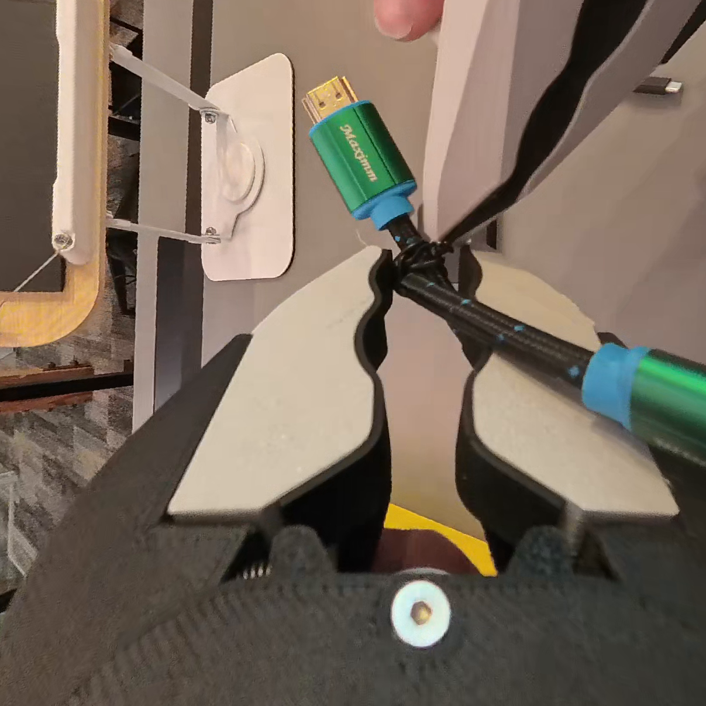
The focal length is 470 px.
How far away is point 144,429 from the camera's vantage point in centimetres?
8.2

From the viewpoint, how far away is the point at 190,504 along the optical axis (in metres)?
0.07

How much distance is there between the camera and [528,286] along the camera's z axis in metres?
0.10

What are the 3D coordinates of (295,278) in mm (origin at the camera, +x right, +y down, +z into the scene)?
(-53, -78, 467)

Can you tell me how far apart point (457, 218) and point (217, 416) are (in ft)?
0.22

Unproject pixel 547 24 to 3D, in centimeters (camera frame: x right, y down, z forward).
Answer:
(3.4, -5.9, 7.2)

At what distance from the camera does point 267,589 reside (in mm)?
57

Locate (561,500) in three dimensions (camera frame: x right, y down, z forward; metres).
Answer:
(0.028, 0.019, 0.063)

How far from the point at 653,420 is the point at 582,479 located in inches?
0.56

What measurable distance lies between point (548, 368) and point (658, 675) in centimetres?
4.2

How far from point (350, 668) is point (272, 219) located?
0.47m

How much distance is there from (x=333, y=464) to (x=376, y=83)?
38.6 cm

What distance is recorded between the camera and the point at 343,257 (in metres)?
0.42

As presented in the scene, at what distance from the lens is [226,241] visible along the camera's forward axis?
53.9cm

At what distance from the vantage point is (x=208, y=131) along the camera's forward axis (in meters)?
0.55

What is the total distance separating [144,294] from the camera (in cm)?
70.0

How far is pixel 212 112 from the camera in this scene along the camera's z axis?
502mm

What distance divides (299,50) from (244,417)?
470 mm
